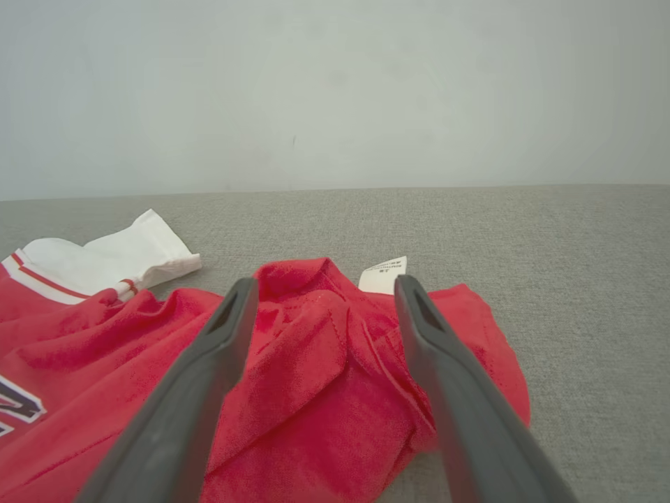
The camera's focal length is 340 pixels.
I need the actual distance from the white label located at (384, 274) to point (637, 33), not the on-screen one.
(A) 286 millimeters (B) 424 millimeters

(B)

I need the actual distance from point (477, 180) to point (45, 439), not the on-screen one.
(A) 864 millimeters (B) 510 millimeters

(B)

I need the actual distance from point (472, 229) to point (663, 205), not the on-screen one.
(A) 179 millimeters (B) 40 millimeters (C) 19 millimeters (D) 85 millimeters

(A)

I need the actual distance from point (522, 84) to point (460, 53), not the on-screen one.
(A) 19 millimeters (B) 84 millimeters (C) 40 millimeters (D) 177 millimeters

(B)

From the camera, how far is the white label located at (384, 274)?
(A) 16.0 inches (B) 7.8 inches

(B)

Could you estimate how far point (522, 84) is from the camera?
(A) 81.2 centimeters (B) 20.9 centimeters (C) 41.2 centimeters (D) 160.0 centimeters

(C)

